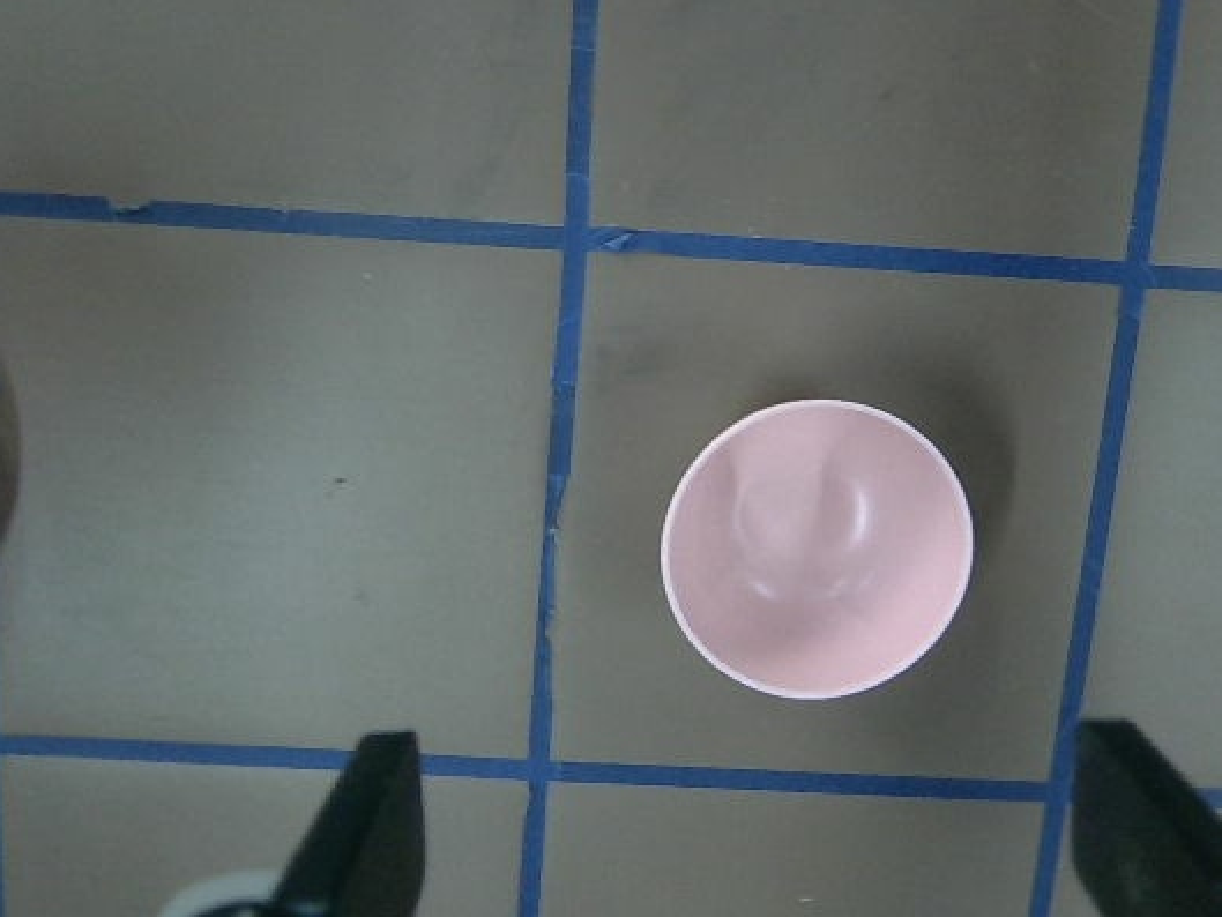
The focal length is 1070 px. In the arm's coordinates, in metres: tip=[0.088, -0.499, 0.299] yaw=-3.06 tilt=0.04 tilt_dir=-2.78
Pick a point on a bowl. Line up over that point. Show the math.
Bowl: pixel (818, 548)
Going straight down, the gripper lands at: (667, 437)
Error right in the picture ≈ 0.065 m
Error up in the picture ≈ -0.050 m
Picture right, in the arm's axes = (cos(yaw), sin(yaw)) = (cos(-3.06), sin(-3.06)) = (-0.997, -0.082)
Picture up, in the arm's axes = (-sin(yaw), cos(yaw)) = (0.082, -0.997)
Move = error right × picture right + error up × picture up = 0.065 × (-0.997, -0.082) + (-0.050) × (0.082, -0.997) = (-0.069, 0.045) m
New position = tip + move = (0.088, -0.499) + (-0.069, 0.045) = (0.019, -0.454) m
Distance to move = √((-0.069)² + 0.045²) = 0.082 m
Lined up before the move (within 0.02 m)? 0.082 ≥ 0.02, so no
